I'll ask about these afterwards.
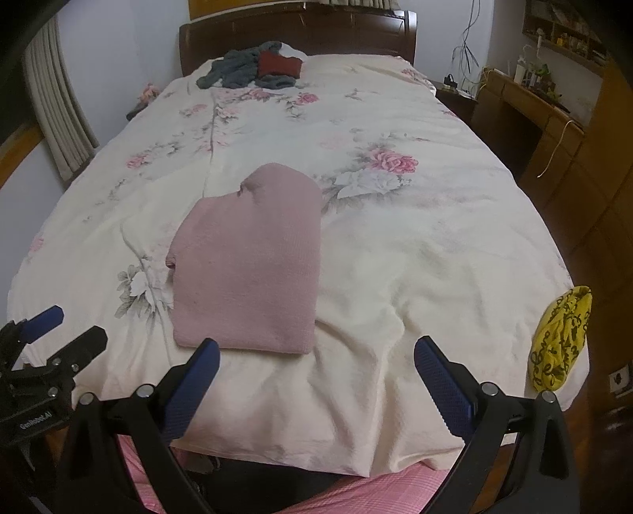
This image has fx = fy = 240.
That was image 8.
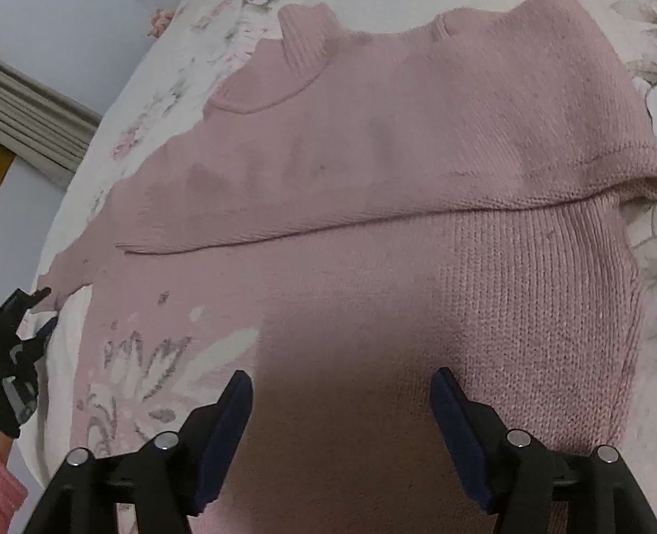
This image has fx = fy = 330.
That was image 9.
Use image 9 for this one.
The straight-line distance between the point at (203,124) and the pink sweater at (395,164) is 10.6 inches.
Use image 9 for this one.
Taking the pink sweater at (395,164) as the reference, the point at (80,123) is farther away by 33.8 inches.
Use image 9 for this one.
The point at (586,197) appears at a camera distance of 3.7 inches.
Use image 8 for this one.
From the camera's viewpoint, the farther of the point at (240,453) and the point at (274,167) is the point at (274,167).
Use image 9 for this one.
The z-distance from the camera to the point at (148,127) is 18.8 inches.
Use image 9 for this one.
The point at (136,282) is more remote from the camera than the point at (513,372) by 7.1 inches.
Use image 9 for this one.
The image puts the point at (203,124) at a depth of 13.0 inches.
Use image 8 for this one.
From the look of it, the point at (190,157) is 24.1 inches from the camera.
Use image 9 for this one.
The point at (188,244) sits 9.5 inches from the camera.
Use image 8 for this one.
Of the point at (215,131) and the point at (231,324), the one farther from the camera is the point at (215,131).
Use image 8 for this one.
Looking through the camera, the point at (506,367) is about 10.3 inches away.
